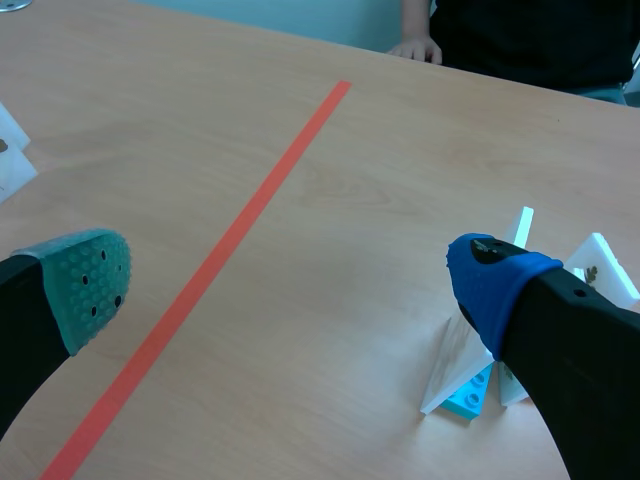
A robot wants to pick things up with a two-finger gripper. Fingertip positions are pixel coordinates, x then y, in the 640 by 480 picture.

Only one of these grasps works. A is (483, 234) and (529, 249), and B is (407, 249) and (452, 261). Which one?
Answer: A

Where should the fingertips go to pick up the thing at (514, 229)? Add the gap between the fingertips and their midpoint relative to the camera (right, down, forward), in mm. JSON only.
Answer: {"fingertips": [[480, 243], [529, 259]], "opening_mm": 30, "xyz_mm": [107, 8, 234]}

